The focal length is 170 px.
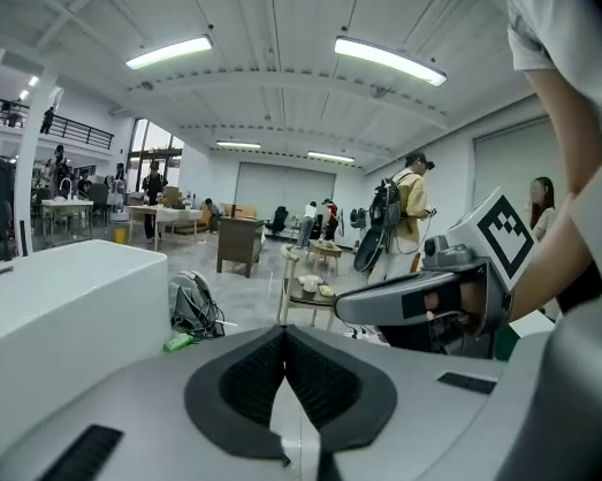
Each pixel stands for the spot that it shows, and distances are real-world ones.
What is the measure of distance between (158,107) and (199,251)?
10.424 ft

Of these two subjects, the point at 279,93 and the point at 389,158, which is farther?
the point at 389,158

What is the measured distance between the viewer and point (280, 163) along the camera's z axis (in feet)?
13.81

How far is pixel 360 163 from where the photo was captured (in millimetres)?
4328

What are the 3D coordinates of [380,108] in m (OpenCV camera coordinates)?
(1.351, -2.151, 2.370)

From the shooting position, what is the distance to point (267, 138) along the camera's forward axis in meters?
3.76

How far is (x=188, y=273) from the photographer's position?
1008 millimetres

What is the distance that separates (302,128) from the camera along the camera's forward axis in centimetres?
347.4

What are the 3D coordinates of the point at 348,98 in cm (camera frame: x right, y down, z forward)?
(79.2, -223.2, 228.2)

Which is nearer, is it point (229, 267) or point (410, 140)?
point (229, 267)

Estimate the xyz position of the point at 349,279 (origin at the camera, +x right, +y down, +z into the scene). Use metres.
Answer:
(0.805, 0.637, 2.825)

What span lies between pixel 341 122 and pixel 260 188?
95.61 inches

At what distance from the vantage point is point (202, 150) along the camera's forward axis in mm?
3918

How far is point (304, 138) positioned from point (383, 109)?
6.201ft

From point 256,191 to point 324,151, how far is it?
2016 millimetres

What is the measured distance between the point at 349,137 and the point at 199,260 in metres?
3.97

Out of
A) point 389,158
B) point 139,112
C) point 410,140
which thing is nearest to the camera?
point 139,112

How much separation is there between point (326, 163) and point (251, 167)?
6.311ft

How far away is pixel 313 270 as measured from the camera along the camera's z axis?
2932 mm

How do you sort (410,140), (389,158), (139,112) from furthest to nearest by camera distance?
(389,158) → (410,140) → (139,112)

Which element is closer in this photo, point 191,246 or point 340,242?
point 191,246

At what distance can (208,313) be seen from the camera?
103.5 cm

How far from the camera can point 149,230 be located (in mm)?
2629
